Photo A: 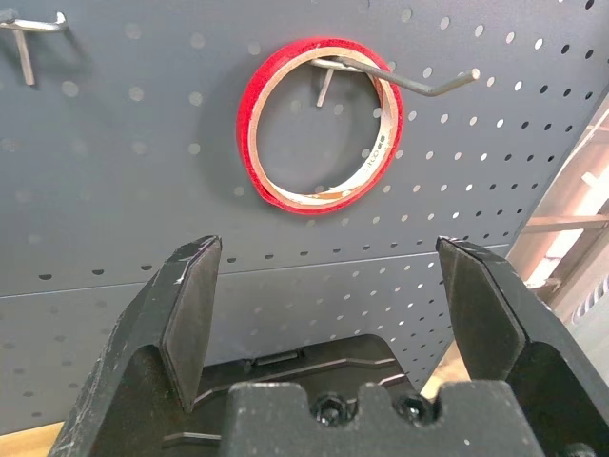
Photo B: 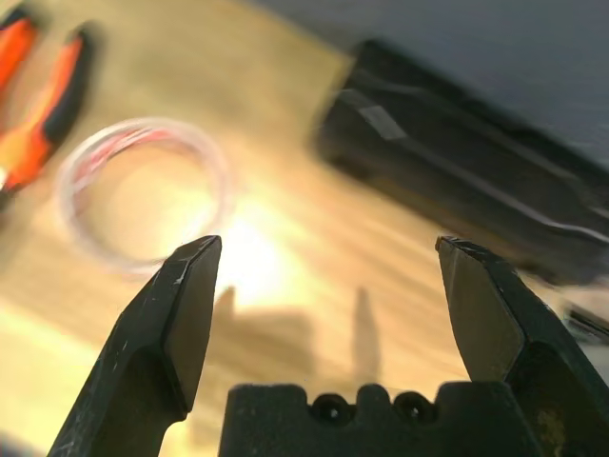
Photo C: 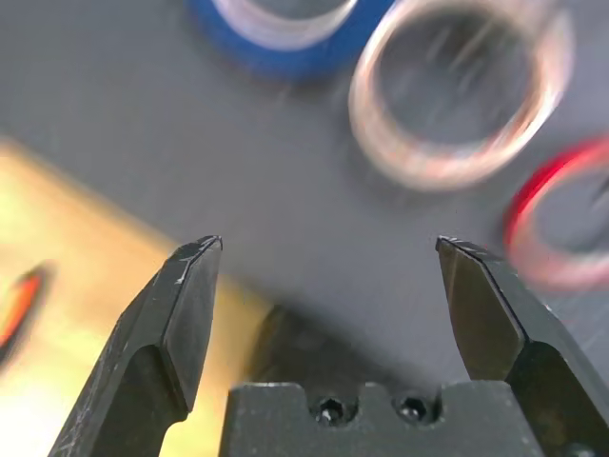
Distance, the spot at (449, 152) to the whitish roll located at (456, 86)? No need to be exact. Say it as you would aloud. thirty-eight millimetres
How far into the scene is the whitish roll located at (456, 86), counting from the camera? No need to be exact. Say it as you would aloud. two hundred four millimetres
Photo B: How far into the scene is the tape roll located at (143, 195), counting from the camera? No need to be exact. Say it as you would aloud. two hundred sixteen millimetres
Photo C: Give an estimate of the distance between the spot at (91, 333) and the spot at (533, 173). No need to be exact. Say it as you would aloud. two hundred eighty-three millimetres
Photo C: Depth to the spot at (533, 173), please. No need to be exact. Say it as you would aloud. two hundred twenty-two millimetres
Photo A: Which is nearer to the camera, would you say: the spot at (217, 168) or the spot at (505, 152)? the spot at (217, 168)
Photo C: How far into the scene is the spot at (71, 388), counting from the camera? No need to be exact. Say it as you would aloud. two hundred three millimetres
